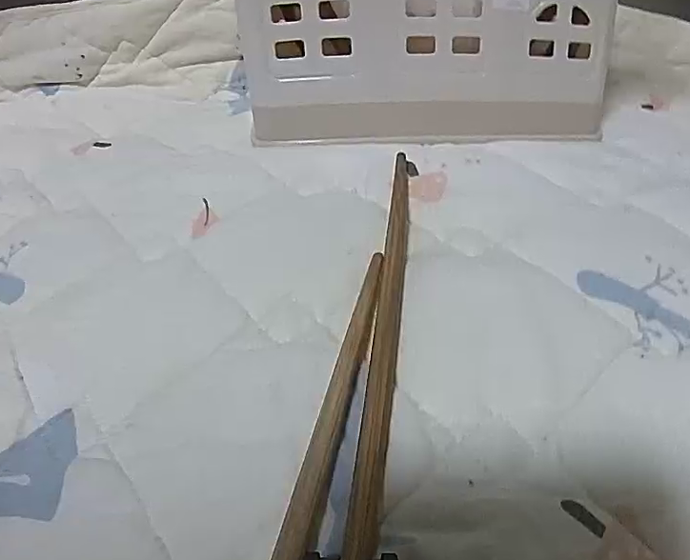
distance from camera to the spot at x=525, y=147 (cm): 29.1
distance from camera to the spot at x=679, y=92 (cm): 36.5
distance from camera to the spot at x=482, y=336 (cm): 17.7
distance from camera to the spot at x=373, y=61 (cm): 27.5
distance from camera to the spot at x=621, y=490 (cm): 12.9
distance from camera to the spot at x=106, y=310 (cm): 20.1
